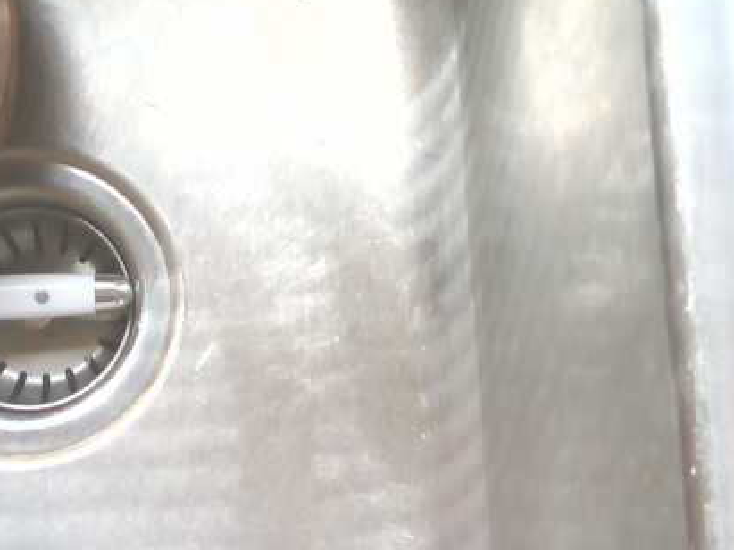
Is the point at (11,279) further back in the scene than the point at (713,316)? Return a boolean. true
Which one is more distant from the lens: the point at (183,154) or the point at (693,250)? the point at (183,154)
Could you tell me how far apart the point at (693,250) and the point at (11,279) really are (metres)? 0.260 m
